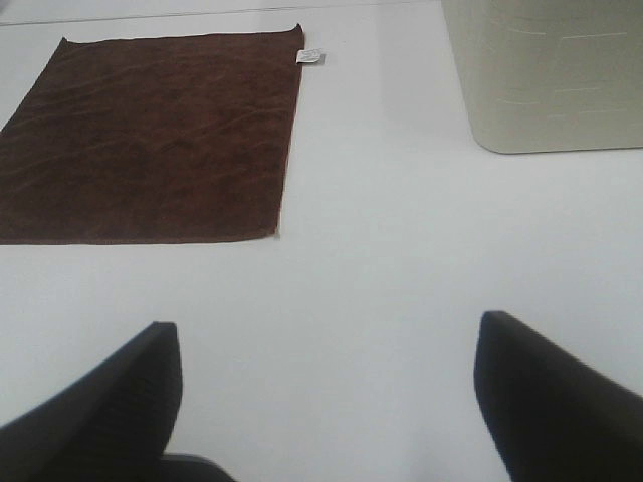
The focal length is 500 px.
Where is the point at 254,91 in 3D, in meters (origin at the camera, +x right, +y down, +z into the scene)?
(-0.075, -0.148, 0.566)

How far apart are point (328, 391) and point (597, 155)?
12.88 inches

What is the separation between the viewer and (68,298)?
0.41 meters

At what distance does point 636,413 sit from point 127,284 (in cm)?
40.2

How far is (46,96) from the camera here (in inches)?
23.16

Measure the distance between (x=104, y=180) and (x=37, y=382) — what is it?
7.92 inches

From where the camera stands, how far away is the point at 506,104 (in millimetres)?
430

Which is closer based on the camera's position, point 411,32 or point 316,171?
point 316,171

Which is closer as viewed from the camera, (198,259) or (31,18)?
(198,259)

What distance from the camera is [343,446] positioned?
0.33 metres

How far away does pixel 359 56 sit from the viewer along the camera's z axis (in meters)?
0.59

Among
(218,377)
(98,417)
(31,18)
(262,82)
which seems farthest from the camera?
(31,18)

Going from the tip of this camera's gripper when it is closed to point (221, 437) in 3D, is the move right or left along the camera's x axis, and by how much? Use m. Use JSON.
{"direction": "left", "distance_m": 0.067}

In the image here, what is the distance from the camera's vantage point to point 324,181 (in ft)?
1.55

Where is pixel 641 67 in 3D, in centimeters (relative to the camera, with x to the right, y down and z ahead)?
(24.9, -12.1, 39.5)

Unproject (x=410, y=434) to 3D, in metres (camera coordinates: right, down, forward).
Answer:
(0.057, 0.135, 0.325)

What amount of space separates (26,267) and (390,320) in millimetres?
314

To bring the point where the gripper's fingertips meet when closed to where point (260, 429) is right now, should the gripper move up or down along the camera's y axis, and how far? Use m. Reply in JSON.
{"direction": "down", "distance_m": 0.105}

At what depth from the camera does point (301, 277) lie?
0.41m

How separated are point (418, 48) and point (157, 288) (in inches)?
15.80

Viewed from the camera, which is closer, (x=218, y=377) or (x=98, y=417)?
(x=98, y=417)

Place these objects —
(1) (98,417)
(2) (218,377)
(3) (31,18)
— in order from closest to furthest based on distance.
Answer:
1. (1) (98,417)
2. (2) (218,377)
3. (3) (31,18)

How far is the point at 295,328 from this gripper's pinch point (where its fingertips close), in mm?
265

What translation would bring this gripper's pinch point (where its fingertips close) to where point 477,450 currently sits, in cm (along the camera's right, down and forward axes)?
(9.7, 11.0, 19.5)

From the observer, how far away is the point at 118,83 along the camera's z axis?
59.4 centimetres

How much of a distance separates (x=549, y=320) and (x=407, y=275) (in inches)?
4.17

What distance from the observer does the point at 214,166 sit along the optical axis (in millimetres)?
495
